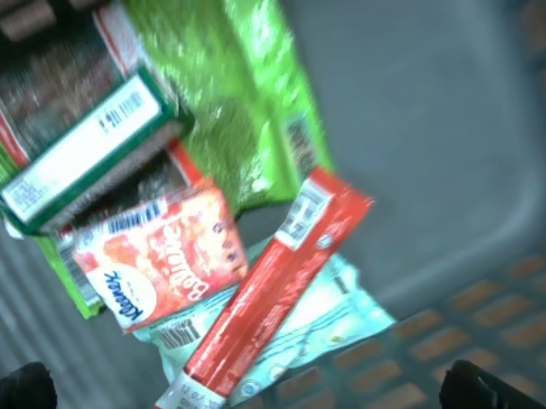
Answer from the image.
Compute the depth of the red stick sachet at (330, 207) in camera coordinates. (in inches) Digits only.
8.0

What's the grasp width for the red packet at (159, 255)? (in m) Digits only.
0.071

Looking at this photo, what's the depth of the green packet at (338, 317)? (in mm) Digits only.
223

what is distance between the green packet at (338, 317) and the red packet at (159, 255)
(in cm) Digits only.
9.8

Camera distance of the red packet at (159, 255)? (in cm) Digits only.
19.5

